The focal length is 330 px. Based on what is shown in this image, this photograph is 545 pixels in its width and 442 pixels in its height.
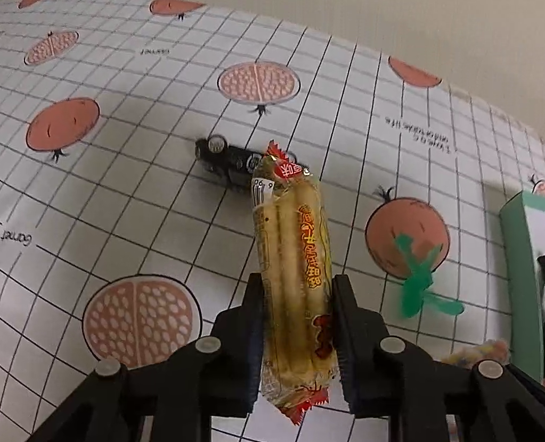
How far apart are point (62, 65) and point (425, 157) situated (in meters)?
0.366

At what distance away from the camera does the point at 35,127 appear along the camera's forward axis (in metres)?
0.221

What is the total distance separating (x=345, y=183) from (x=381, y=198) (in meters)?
0.029

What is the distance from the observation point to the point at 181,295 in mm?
182

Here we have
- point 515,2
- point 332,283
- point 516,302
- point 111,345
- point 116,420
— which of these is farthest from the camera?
point 515,2

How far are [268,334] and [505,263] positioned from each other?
21.8cm

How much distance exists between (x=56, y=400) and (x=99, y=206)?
130mm

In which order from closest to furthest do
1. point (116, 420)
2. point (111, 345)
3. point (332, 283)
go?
point (116, 420), point (332, 283), point (111, 345)

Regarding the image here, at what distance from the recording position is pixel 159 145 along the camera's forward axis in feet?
0.745

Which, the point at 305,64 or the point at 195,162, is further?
the point at 305,64

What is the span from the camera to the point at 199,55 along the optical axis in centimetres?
27.9

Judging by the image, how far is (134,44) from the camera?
280 mm

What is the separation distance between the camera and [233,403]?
69 mm

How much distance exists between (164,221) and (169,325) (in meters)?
0.066

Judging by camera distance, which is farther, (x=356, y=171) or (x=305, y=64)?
(x=305, y=64)

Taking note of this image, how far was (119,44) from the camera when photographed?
0.279m

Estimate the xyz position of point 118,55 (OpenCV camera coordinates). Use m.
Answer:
(-0.157, -0.162, 0.270)

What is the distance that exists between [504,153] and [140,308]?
1.166ft

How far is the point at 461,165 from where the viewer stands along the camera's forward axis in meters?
0.256

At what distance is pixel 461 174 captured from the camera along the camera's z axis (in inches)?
9.87

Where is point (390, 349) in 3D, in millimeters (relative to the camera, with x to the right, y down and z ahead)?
(30, 34, 77)

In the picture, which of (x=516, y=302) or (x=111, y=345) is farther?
(x=516, y=302)

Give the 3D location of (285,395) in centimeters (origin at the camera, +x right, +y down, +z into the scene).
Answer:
(0.4, 6.1, 10.3)
